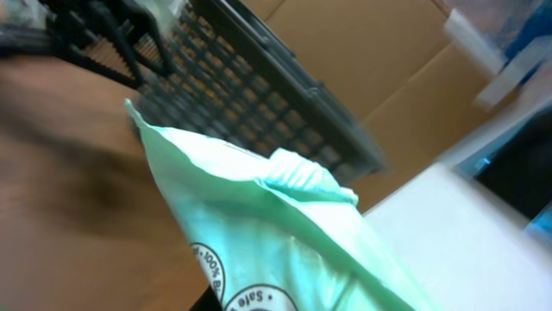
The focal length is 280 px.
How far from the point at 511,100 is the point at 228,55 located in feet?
2.288

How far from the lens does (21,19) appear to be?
1.454 ft

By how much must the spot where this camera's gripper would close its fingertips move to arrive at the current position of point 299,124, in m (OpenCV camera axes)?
(0.037, -0.076, 0.301)

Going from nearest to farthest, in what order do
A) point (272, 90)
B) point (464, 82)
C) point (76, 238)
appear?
point (76, 238) → point (272, 90) → point (464, 82)

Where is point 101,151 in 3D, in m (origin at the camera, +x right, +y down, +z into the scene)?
(-0.261, -0.004, 0.422)

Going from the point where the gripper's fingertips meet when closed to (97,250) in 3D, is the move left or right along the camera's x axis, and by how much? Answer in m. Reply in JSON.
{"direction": "left", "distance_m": 0.204}

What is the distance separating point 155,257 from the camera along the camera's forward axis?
0.368 meters

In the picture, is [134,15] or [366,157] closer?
[134,15]

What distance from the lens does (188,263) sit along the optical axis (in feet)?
1.302

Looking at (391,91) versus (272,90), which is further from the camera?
(391,91)

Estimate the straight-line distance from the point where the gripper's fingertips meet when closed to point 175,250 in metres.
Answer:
0.347

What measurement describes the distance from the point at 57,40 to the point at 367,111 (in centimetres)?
67.3

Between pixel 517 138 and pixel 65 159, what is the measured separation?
90.9 cm

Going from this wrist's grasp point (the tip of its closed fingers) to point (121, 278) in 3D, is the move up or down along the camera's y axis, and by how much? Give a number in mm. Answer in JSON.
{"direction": "down", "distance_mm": 108}

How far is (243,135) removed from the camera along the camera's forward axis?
421 mm

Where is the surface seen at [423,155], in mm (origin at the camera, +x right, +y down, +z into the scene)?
(405, 4, 750)

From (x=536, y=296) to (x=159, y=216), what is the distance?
51.5cm

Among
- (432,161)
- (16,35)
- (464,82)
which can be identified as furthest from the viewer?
(432,161)

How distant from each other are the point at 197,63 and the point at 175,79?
0.046m

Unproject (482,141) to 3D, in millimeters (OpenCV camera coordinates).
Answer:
(533, -33, 706)

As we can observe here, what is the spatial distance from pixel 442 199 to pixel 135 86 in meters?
0.650

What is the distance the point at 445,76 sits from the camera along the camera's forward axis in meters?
0.687

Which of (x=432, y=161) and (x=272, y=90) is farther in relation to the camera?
(x=432, y=161)

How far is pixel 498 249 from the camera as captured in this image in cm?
44.2

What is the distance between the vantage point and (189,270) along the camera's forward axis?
390mm

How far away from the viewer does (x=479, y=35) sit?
651 mm

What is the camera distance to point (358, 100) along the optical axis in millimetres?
752
